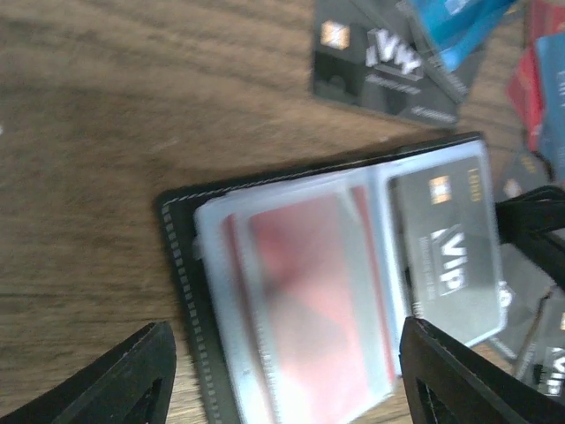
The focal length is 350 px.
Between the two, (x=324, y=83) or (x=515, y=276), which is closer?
(x=324, y=83)

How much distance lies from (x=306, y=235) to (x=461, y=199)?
80 mm

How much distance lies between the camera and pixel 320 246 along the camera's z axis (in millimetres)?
128

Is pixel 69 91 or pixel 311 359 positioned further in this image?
pixel 311 359

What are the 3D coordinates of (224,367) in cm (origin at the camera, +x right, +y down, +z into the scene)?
(-2.2, 5.3, 12.1)

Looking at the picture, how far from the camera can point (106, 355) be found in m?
0.071

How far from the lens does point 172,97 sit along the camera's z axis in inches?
4.47

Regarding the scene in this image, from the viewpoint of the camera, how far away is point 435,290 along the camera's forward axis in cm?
15.3

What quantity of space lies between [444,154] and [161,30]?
0.122 meters

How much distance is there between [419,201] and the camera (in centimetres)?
14.7

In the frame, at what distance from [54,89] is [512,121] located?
0.215 meters

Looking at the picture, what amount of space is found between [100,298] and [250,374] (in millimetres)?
56

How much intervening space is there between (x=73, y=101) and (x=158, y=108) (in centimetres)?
2.4

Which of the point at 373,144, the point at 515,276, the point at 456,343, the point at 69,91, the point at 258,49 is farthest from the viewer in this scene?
the point at 515,276

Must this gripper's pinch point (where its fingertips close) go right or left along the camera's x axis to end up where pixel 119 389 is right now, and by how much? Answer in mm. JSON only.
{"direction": "left", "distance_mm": 33}

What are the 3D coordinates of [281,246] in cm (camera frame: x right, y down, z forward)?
(-0.2, 1.1, 12.3)

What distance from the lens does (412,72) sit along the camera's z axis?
6.16 inches

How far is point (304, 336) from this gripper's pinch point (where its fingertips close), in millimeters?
34

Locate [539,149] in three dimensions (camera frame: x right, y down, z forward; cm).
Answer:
(14.9, -3.8, 20.1)

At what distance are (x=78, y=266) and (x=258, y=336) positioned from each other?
2.44 inches

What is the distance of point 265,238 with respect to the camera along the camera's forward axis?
0.395ft

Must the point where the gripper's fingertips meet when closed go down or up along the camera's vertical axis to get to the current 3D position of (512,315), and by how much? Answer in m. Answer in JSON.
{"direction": "down", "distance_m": 0.023}

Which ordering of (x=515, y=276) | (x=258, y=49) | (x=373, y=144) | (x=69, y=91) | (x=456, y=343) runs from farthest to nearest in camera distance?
1. (x=515, y=276)
2. (x=373, y=144)
3. (x=258, y=49)
4. (x=69, y=91)
5. (x=456, y=343)

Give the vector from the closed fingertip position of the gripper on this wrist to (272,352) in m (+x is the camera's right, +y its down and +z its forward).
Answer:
(-0.006, 0.014, 0.028)

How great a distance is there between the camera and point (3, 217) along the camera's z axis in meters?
0.096

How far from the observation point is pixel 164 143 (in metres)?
0.113
